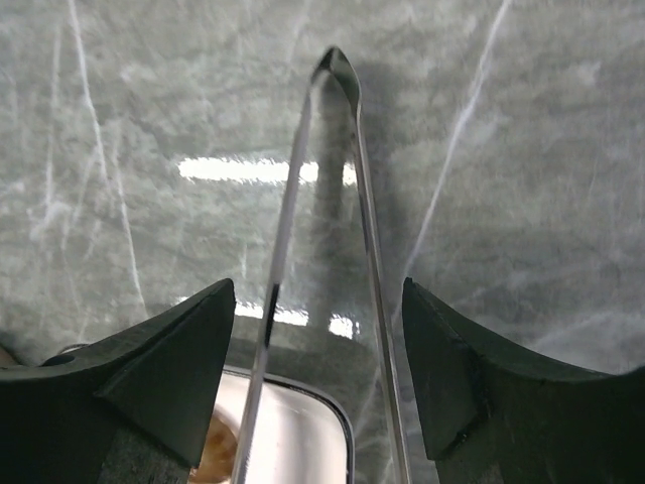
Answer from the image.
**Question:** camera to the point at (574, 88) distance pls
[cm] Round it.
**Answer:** Approx. 14 centimetres

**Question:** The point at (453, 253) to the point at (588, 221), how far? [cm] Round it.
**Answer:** Approx. 5 centimetres

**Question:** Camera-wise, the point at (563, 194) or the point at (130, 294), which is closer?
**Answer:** The point at (563, 194)

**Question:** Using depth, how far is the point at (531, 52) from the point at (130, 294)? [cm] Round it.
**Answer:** Approx. 22 centimetres

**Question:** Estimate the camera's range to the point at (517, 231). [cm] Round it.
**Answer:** Approx. 16 centimetres

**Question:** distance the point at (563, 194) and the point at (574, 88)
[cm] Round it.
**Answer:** Approx. 4 centimetres

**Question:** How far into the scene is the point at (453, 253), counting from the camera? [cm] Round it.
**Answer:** Approx. 16 centimetres

